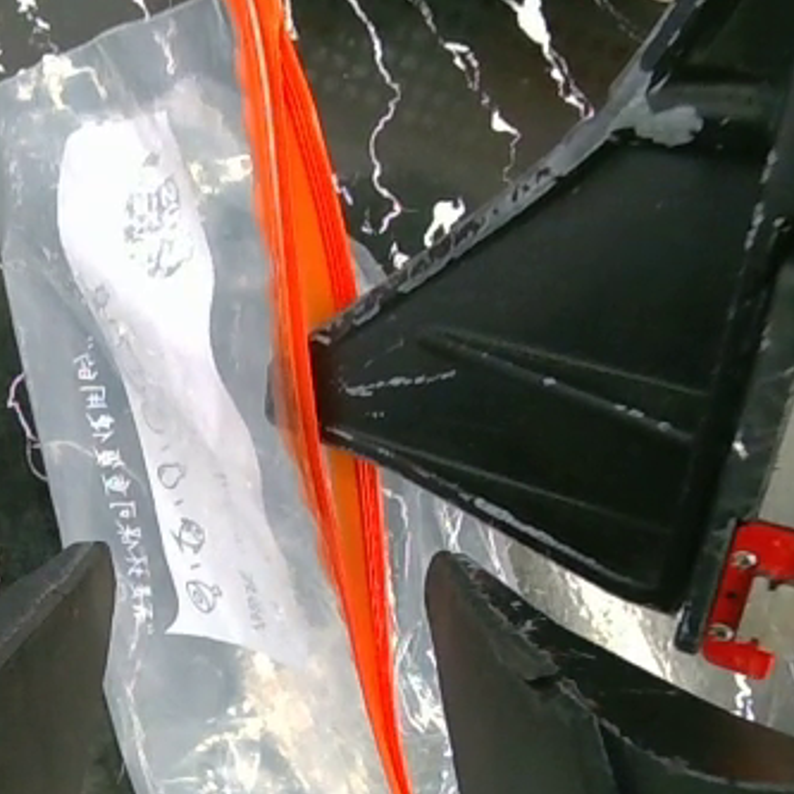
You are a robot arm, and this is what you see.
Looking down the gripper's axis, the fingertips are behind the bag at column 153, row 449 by 11.7 centimeters.
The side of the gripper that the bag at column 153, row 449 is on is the left.
